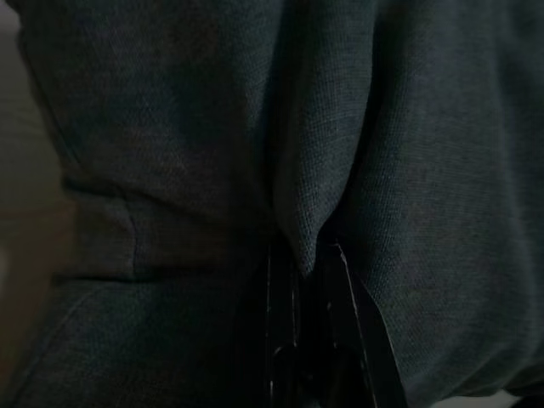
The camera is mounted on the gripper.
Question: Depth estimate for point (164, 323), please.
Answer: Around 8.9 centimeters.

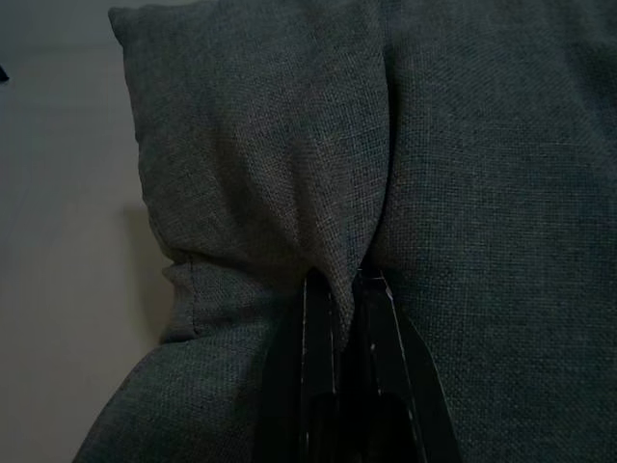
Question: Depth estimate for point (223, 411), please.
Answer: Around 8.9 centimeters.

